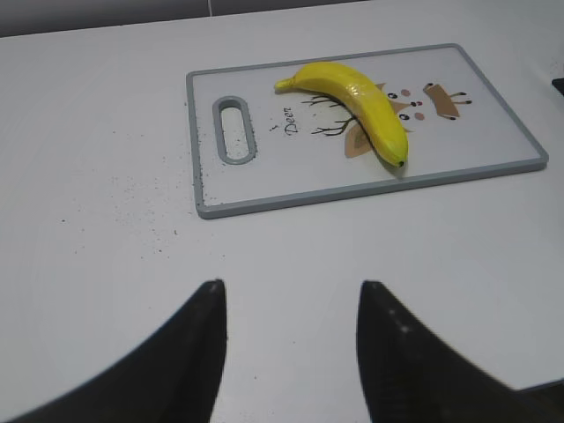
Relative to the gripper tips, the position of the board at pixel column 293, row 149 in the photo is higher.
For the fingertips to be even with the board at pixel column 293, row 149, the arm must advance 34.6 cm.
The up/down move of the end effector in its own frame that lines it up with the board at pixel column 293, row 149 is 3.8 cm down.
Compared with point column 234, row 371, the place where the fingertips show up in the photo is higher.
